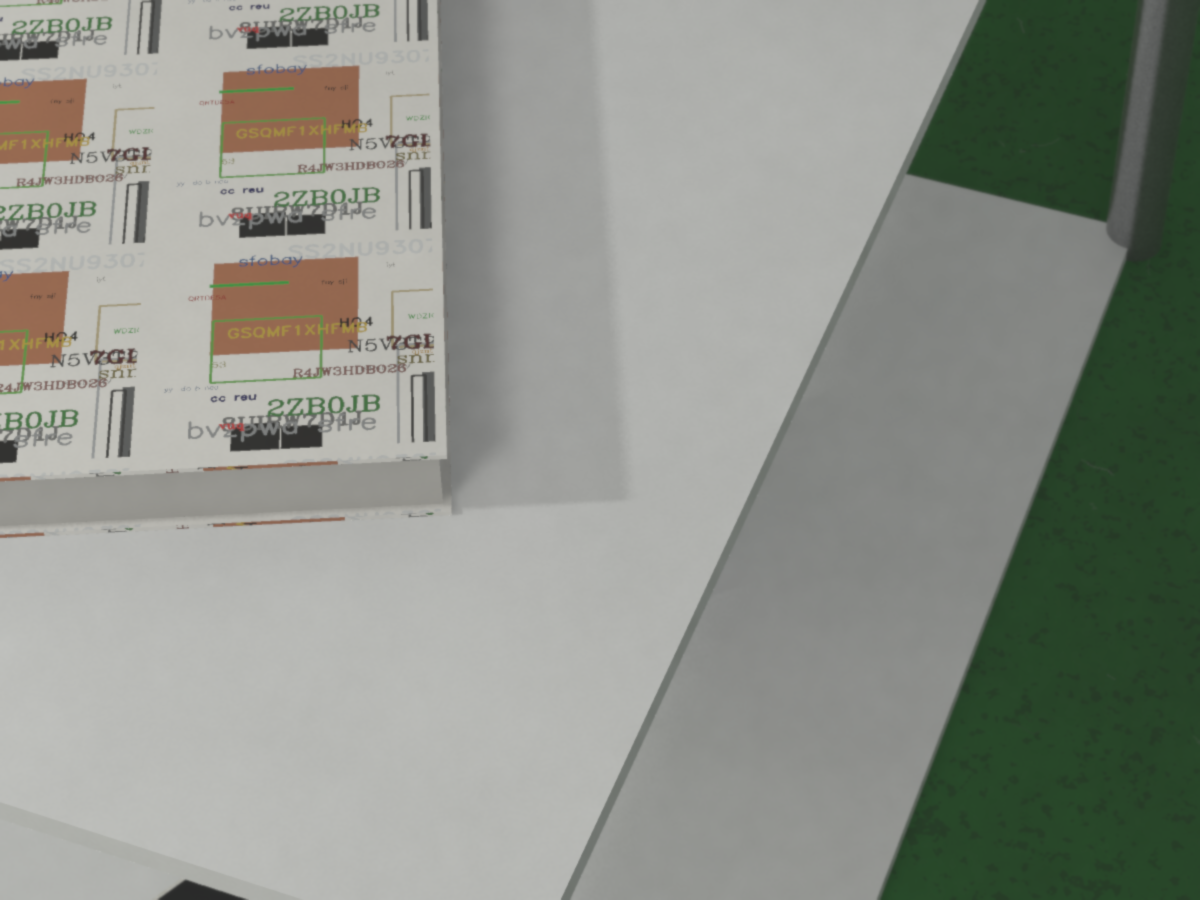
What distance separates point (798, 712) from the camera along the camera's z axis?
35.85 inches

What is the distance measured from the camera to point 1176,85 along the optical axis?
3.224ft

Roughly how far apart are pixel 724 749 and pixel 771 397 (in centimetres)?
33.7

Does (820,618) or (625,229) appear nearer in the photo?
(625,229)

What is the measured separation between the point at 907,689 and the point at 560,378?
1.168ft

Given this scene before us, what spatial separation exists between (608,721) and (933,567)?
428 mm

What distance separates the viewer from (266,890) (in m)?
0.51

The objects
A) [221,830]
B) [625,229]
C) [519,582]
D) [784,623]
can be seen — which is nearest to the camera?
[221,830]

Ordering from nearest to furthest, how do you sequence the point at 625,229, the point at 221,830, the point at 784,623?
the point at 221,830 < the point at 625,229 < the point at 784,623

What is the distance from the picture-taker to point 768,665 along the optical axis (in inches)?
36.31

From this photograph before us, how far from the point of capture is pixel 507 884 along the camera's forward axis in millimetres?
508

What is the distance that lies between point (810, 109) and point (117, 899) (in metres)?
0.36

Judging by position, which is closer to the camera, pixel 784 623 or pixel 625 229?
pixel 625 229

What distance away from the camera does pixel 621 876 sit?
874 mm

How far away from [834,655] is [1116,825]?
9.8 cm

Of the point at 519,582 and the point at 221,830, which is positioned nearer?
the point at 221,830

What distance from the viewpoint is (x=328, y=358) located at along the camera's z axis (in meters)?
0.57

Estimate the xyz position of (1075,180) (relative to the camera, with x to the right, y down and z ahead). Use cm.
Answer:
(16.4, -9.3, 106.7)

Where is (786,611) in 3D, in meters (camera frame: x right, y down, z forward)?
(0.056, 0.049, 0.936)

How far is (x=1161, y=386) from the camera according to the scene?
3.286ft

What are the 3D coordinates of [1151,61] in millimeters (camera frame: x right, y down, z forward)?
(174, -122, 975)

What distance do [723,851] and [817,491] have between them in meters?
0.14

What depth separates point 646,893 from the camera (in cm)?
87.0
